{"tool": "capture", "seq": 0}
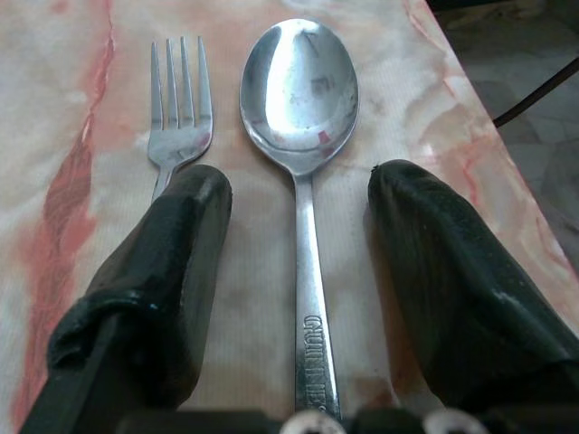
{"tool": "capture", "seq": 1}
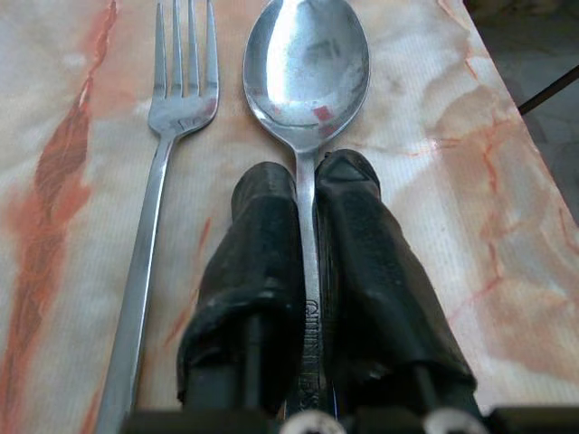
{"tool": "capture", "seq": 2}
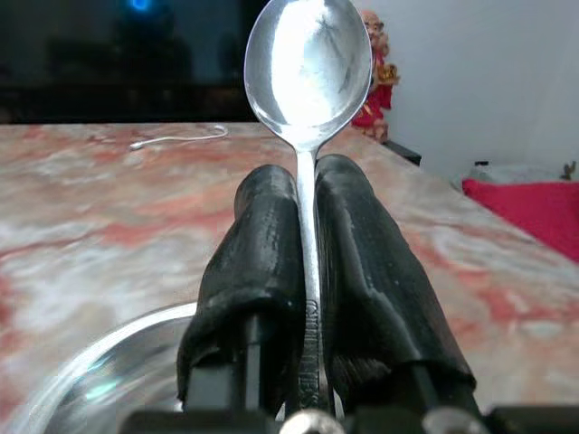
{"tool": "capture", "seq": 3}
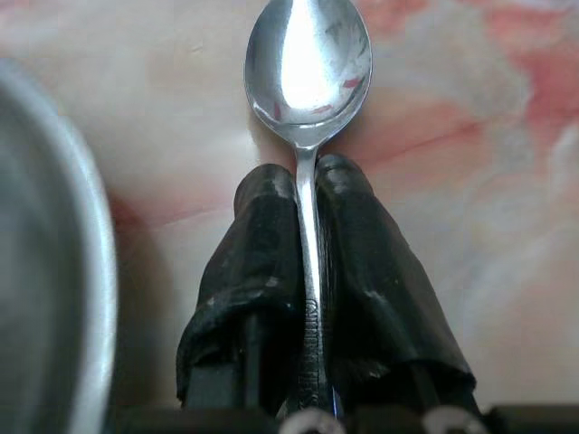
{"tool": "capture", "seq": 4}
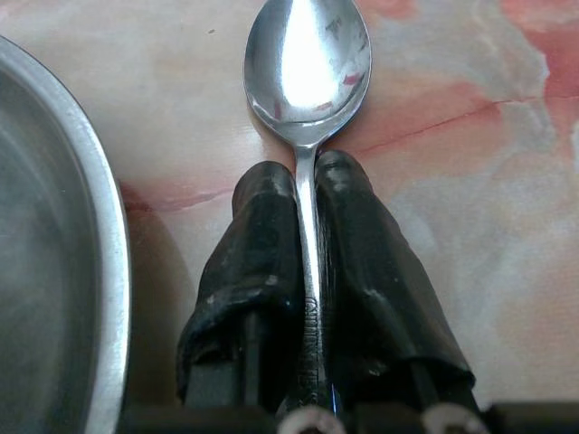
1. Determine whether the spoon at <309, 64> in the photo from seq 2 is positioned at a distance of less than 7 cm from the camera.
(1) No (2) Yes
(1)
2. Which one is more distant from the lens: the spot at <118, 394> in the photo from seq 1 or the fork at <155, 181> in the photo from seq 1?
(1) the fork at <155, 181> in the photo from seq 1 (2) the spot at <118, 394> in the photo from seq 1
(1)
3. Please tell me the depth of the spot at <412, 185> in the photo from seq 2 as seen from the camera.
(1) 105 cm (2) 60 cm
(2)
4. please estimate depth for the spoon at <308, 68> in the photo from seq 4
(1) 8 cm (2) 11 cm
(2)
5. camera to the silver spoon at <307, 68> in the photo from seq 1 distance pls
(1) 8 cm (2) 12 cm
(2)
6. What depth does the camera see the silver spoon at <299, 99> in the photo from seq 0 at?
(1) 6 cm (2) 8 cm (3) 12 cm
(3)
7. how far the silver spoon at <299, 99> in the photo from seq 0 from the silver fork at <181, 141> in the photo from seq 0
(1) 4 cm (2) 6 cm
(1)
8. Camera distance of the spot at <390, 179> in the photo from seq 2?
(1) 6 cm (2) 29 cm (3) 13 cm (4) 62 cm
(4)
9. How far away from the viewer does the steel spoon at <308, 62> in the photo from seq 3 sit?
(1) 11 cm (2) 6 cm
(1)
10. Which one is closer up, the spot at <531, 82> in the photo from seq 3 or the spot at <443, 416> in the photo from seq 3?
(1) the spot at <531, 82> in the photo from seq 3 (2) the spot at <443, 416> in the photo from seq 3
(2)
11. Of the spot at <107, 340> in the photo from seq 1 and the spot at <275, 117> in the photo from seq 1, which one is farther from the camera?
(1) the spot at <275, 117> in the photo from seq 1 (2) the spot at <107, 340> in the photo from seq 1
(1)
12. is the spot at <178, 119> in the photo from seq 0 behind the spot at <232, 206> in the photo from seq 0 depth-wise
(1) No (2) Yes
(2)
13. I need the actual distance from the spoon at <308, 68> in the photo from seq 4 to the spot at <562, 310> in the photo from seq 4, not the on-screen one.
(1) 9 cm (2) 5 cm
(1)
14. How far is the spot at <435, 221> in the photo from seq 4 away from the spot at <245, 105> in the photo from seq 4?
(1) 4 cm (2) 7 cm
(2)
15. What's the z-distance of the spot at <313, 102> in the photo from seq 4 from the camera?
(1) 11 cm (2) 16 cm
(1)
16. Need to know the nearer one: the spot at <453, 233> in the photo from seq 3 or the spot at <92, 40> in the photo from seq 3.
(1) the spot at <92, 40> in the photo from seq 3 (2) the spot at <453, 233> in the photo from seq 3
(2)
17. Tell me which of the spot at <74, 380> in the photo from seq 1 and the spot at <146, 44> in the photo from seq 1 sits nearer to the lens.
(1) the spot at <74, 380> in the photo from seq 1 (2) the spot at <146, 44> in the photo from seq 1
(1)
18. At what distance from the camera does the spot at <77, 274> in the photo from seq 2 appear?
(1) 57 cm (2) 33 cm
(2)
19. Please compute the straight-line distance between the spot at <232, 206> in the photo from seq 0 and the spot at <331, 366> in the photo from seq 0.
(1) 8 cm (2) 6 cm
(2)
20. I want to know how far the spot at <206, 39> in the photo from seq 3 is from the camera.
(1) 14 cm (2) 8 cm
(1)
